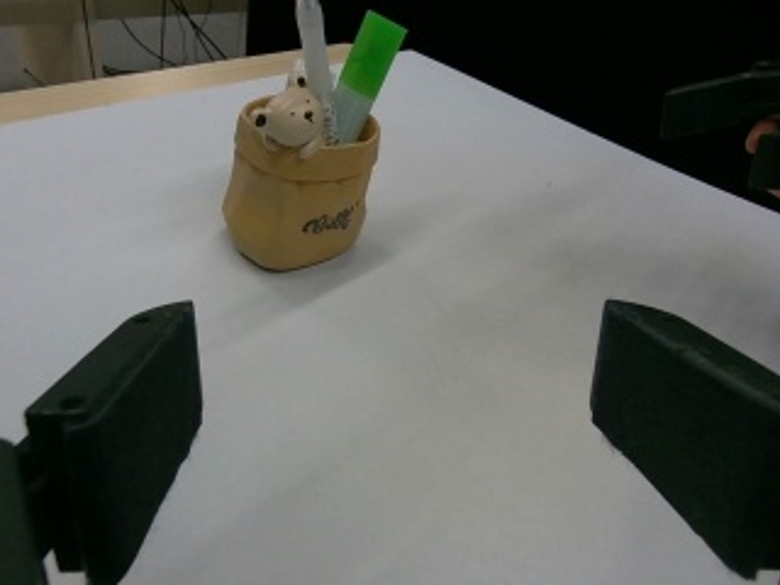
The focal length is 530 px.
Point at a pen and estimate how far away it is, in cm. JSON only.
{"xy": [315, 40], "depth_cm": 23.6}
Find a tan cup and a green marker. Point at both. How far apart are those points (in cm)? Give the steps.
Tan cup: pixel (296, 201), depth ≈ 27.4 cm
Green marker: pixel (379, 37), depth ≈ 27.8 cm
Offset in the image plane ≈ 9.7 cm
Depth offset = 27.8 - 27.4 = 0.4 cm
Distance = √(offset in the image plane² + depth offset²) = √(9.7² + 0.4²) = 9.7 cm
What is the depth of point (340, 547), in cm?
19.5
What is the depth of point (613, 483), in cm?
23.8
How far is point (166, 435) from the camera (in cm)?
8.2
